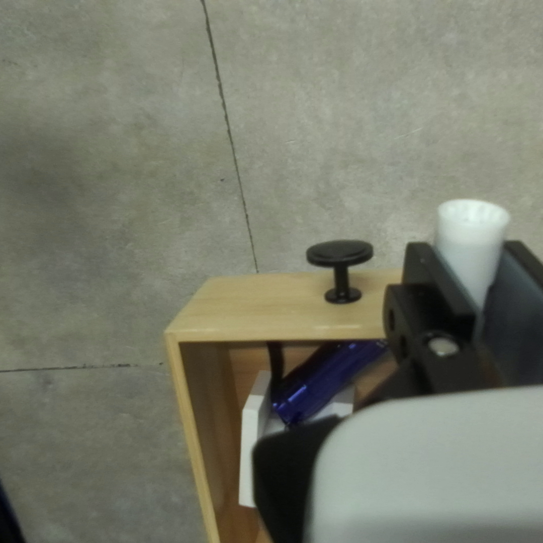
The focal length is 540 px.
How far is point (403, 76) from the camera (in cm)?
31.4
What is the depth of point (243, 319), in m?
0.250
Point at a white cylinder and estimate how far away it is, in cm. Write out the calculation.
Pixel: (473, 219)
Edge pixels: (434, 242), (498, 259)
Apparent span = √((498 - 434)² + (259 - 242)²) = 66 px
Physical span ≈ 1.8 cm
Distance from the camera = focal length · physical span / apparent span = 540 · 1.8 / 66 = 14.7 cm
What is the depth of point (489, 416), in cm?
7.9
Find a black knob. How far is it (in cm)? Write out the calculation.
Pixel: (342, 253)
Edge pixels: (339, 240), (339, 303)
Apparent span = 303 - 240 = 63 px
Physical span ≈ 2.9 cm
Distance from the camera = focal length · physical span / apparent span = 540 · 2.9 / 63 = 24.9 cm
